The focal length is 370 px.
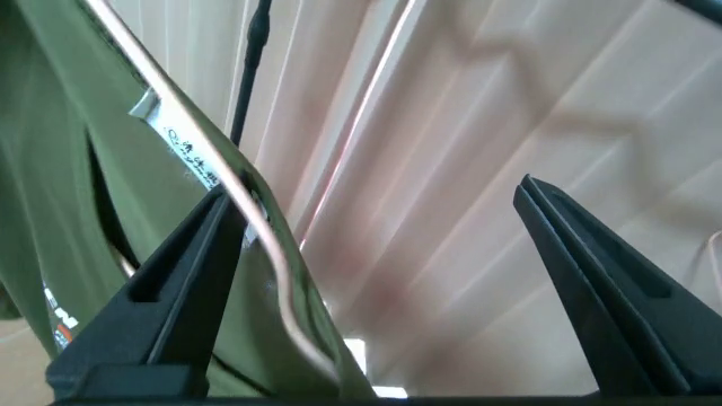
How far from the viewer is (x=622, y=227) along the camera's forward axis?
1.754ft
